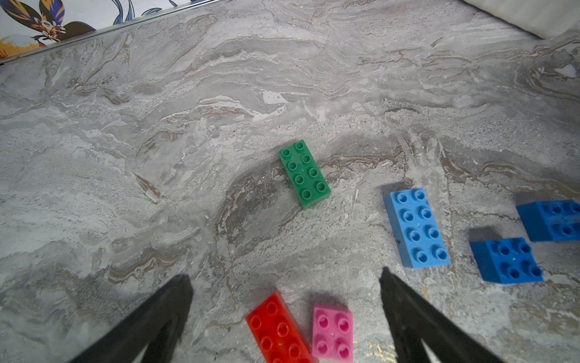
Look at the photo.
1. If someone pokes the left side of the green brick at (309, 183) from the camera's perspective, does it slide farther or closer with respect to the long blue brick at (415, 230)?
closer
2. Compared with the pink lego brick at (333, 319), does the green brick at (309, 183) have more room between it and the photo's top edge?
no
3. Which way in the image should the green brick at (309, 183) be dragged so it ends up nearer the long blue brick at (415, 230), left or right?
right
